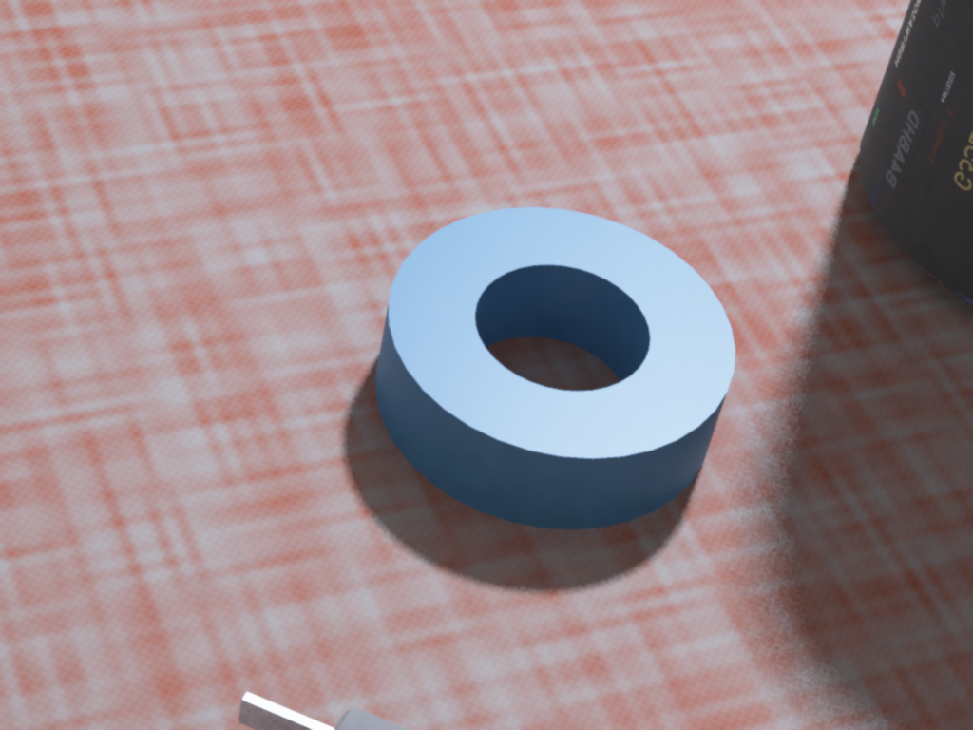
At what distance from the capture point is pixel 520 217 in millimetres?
432

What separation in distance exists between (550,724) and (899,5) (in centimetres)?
22.8

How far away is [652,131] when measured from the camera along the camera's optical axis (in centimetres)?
48.6

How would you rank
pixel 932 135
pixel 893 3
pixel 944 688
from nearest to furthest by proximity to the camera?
1. pixel 944 688
2. pixel 932 135
3. pixel 893 3

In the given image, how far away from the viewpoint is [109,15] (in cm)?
48.5

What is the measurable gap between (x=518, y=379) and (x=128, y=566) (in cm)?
7.4

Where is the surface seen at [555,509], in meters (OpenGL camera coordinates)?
(0.012, -0.025, -0.401)

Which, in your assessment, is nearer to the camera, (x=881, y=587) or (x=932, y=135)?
(x=881, y=587)

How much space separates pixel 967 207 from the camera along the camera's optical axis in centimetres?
44.4

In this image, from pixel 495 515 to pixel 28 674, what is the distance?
8.7cm

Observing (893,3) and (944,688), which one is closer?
(944,688)

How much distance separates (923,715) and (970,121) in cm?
11.6

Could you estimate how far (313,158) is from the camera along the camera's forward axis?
1.521 feet

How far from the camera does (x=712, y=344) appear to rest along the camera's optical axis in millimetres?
416

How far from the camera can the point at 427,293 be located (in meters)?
0.414

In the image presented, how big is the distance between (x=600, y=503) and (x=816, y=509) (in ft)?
0.142

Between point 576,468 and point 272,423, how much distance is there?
0.188 ft

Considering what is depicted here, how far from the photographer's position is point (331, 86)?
18.91 inches

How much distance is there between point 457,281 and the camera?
16.42 inches

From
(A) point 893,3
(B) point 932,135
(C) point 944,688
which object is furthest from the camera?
(A) point 893,3

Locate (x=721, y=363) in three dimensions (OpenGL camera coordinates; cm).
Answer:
(4.2, 0.0, -41.3)

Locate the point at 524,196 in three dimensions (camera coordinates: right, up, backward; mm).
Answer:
(8, 34, -466)
